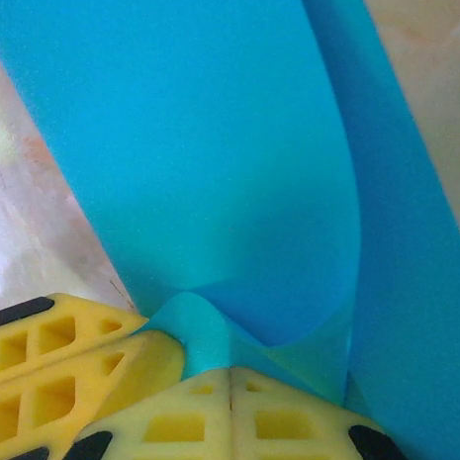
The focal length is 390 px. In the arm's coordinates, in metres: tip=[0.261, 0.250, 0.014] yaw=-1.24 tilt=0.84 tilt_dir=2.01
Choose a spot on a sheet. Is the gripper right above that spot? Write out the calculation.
Sheet: at (221, 166)
Where the gripper would land: (238, 380)
Error right in the image ≈ -0.003 m
Error up in the image ≈ 0.054 m
Image right, in the arm's axes = (cos(yaw), sin(yaw)) = (cos(-1.24), sin(-1.24)) = (0.325, -0.946)
Image up, in the arm's axes = (-sin(yaw), cos(yaw)) = (0.946, 0.325)
Move = error right × image right + error up × image up = -0.003 × (0.325, -0.946) + 0.054 × (0.946, 0.325) = (0.050, 0.020) m
Target = tip + move = (0.261, 0.250) + (0.050, 0.020) = (0.311, 0.270) m
Length of the move = √(0.050² + 0.020²) = 0.054 m
Lined up (within 0.02 m)? 0.054 ≥ 0.02, so no
